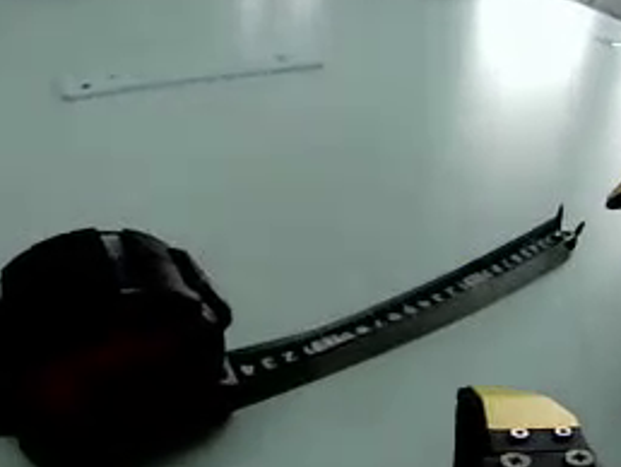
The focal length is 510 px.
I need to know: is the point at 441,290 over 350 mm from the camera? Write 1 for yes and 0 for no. 0
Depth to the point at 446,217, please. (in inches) approx. 13.3 in
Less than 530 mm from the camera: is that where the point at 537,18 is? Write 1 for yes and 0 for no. 0
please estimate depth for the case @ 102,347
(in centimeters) approx. 14.4 cm
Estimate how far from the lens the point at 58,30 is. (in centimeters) approx. 60.7 cm
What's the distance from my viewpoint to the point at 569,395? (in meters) approx. 0.225 m
